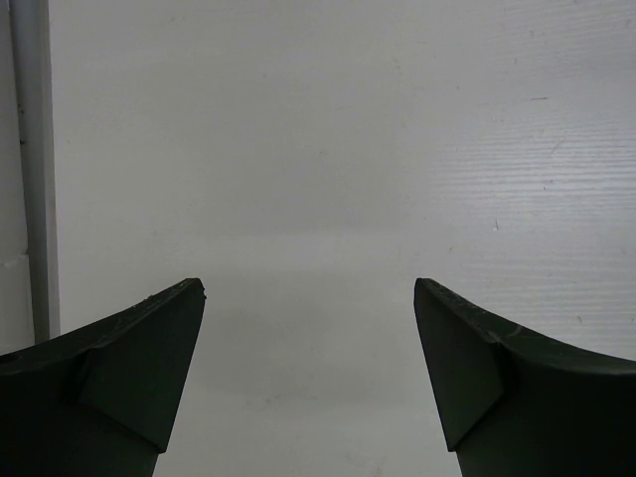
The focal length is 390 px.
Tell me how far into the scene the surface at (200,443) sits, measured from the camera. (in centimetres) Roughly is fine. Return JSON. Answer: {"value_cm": 32}
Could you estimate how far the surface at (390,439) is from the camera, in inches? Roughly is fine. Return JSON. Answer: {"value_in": 11}
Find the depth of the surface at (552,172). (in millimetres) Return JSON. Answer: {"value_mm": 255}
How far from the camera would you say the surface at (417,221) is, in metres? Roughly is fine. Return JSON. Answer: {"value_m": 0.27}
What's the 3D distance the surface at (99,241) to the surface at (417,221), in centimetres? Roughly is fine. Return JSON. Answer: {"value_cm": 27}
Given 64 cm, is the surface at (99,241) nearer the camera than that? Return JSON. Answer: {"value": true}
